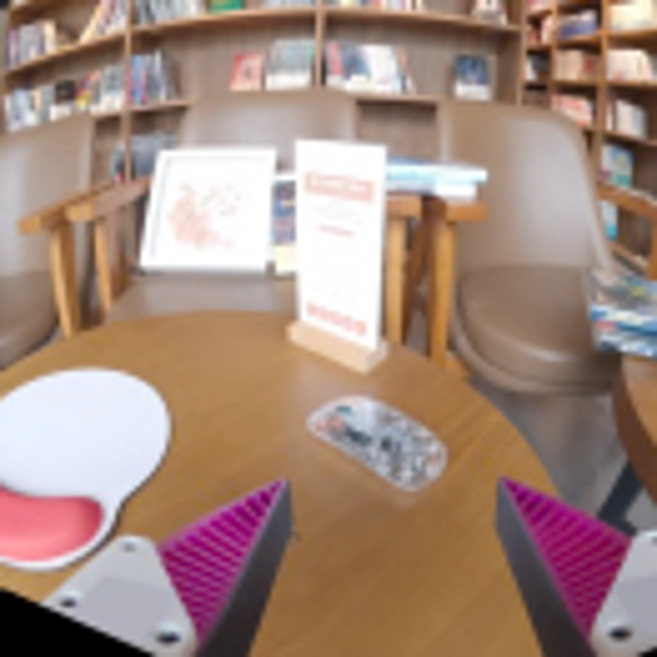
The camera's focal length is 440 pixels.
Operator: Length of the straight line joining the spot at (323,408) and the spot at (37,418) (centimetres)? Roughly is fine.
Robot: That's roughly 29 cm.
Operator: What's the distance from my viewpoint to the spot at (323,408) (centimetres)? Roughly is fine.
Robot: It's about 38 cm away.
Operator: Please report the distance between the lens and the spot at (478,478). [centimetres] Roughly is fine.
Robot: Looks like 31 cm.
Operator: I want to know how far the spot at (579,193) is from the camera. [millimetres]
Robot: That's 985 mm.
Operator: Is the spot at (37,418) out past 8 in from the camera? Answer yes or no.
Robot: Yes
